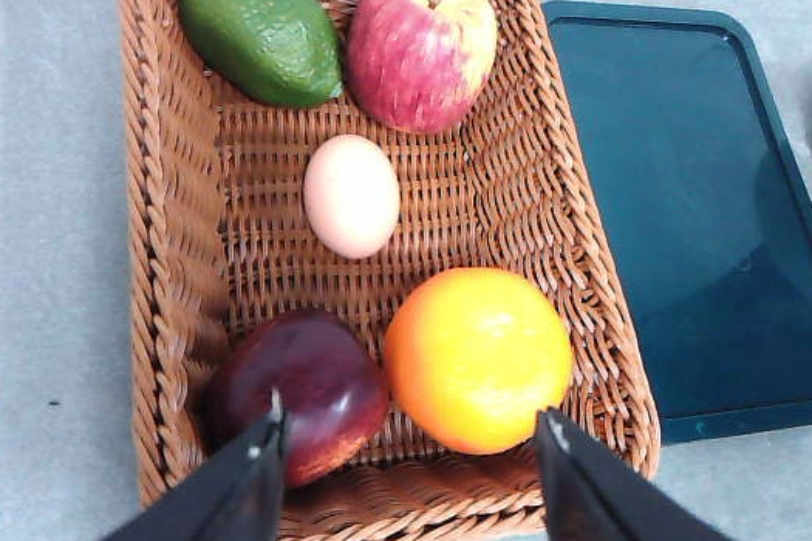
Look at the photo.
Measured from the camera, the closer of the basket at pixel (229, 255) and the orange at pixel (477, 340) is the orange.
The real width of the egg at pixel (348, 184) is roughly 4.2 cm.
